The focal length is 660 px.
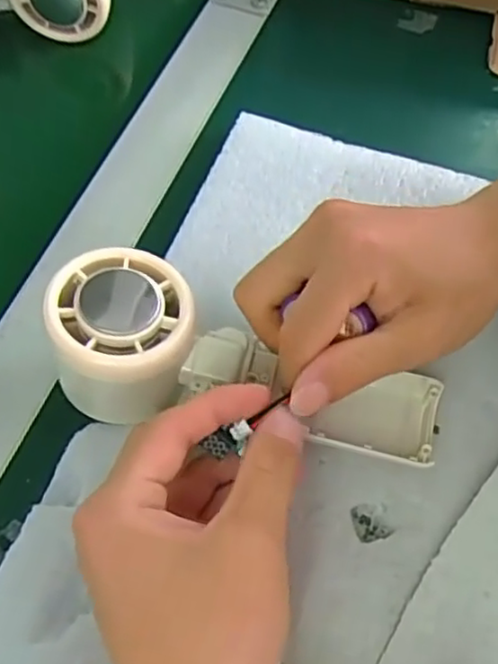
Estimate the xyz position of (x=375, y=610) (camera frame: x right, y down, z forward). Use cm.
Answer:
(5.1, 11.2, 25.4)

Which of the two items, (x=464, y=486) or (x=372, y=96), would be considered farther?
(x=372, y=96)

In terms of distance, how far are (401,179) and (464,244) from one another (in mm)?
104

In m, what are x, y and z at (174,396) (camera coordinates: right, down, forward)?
(-0.031, 0.029, 0.289)

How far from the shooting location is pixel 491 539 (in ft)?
0.812

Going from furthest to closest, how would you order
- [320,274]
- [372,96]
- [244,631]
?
[372,96]
[320,274]
[244,631]

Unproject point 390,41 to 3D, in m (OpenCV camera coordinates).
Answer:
(0.090, -0.181, 0.423)

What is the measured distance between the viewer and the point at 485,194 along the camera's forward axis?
0.950 feet

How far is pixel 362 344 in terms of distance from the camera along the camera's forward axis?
244 mm

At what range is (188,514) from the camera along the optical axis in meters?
0.256

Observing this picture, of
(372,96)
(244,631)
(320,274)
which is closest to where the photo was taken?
(244,631)

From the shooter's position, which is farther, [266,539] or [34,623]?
[34,623]

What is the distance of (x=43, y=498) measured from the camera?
0.289 m

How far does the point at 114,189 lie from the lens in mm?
376

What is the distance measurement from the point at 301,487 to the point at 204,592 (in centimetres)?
9.5

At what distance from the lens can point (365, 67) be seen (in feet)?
1.369

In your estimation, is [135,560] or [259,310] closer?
[135,560]

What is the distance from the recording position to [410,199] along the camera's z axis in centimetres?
34.7

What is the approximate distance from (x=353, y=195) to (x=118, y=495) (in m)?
0.208

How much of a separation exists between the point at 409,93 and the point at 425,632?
12.32 inches

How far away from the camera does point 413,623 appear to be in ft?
0.798

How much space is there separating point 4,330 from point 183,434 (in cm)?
15.2

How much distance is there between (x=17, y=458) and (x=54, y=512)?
1.43 inches
